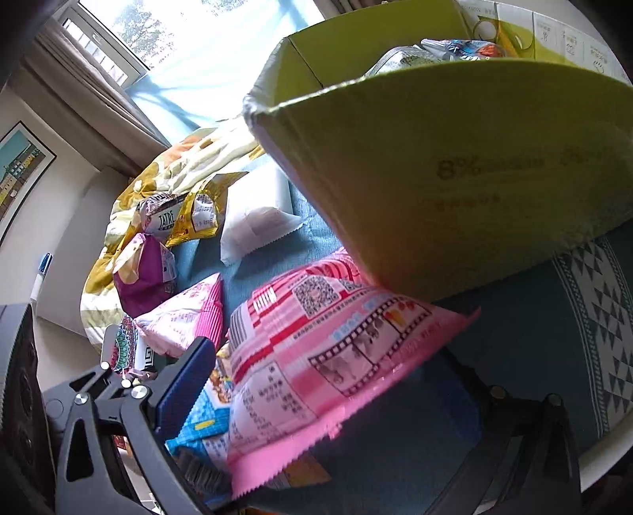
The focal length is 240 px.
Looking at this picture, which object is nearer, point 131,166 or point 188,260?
point 188,260

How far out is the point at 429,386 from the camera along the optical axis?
0.108 meters

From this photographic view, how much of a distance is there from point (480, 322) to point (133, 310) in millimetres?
311

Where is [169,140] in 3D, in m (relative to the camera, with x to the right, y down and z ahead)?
(-0.990, -0.872, 1.247)

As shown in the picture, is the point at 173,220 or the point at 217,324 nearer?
the point at 217,324

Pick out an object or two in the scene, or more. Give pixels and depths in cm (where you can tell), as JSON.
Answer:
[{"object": "smaller pink packet", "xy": [186, 317], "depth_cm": 17.5}, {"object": "teal tablecloth", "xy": [534, 337]}, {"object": "green cardboard box", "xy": [455, 178]}, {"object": "yellow patterned cloth", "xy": [131, 206], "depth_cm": 91.9}, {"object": "gold packet", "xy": [198, 214], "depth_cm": 23.4}, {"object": "purple packet", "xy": [143, 273], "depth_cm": 21.1}]

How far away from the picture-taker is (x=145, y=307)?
0.704 ft

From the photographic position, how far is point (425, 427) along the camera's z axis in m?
0.100

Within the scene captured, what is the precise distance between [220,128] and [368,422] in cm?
119.2

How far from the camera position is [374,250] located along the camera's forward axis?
0.266ft

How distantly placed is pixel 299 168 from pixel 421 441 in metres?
0.136

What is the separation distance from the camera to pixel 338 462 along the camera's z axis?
0.108m

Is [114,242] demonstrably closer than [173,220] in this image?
No

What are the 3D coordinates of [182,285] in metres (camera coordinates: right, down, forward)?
(-0.163, 0.018, 0.263)

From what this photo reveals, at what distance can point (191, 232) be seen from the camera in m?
0.239

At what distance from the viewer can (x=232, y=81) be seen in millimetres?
1034

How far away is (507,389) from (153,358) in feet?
1.101

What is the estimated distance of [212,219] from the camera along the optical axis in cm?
23.2
